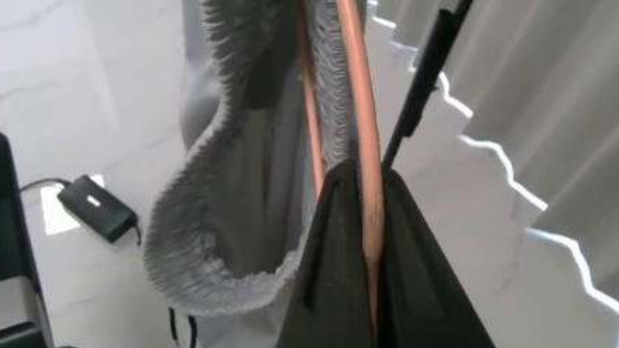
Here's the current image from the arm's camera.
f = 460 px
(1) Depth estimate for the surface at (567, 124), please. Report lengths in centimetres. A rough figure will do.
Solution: I'd estimate 130 centimetres.
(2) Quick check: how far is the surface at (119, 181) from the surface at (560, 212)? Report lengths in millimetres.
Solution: I'd say 1338 millimetres.
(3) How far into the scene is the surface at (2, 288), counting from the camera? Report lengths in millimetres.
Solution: Approximately 454 millimetres.
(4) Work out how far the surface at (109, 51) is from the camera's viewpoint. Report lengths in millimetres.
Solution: About 1733 millimetres from the camera.
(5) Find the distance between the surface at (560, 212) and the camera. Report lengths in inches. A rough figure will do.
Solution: About 53 inches from the camera.
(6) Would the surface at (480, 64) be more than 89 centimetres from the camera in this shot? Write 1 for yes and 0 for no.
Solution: 1
